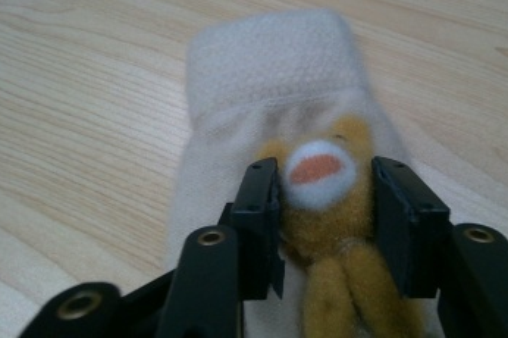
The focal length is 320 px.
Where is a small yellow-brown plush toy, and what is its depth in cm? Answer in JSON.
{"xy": [326, 225], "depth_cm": 8.9}
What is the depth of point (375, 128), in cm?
11.8
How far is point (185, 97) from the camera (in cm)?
14.6
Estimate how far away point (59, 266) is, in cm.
11.5
